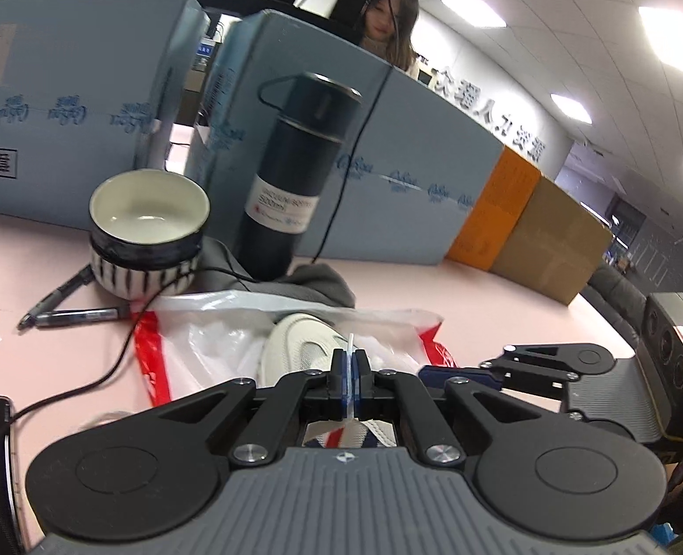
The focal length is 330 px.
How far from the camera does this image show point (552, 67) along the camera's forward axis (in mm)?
2788

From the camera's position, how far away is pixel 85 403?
16.0 centimetres

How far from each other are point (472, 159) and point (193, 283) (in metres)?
0.46

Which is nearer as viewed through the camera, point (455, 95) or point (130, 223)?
point (130, 223)

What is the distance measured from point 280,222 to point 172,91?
0.23m

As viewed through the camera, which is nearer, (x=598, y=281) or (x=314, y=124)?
(x=314, y=124)

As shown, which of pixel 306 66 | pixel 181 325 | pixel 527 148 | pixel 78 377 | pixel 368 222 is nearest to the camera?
pixel 78 377

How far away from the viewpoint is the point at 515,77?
3.87 meters

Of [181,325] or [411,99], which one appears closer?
[181,325]

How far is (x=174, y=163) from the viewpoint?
0.54 m

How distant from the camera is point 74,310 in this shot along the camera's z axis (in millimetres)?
205

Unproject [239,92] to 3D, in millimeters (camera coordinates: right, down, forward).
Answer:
(-100, -180, 275)

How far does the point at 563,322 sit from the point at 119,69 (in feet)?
3.31

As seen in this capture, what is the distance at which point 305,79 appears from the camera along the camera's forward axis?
9.58 inches

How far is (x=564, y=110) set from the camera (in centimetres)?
380.8

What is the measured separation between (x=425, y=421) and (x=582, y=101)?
4.98m

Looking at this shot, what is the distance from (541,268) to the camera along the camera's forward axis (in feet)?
2.59

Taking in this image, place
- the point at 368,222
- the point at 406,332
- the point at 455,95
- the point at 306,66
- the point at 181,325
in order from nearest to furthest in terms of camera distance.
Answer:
the point at 181,325
the point at 306,66
the point at 406,332
the point at 368,222
the point at 455,95

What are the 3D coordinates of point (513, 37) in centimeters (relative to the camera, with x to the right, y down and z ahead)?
(198.5, -279.7, 266.6)

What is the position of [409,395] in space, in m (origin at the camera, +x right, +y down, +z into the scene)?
(0.020, 0.034, 0.090)

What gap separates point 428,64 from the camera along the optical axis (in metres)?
3.58

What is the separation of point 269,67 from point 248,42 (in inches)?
1.46

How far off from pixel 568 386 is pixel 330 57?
0.36m
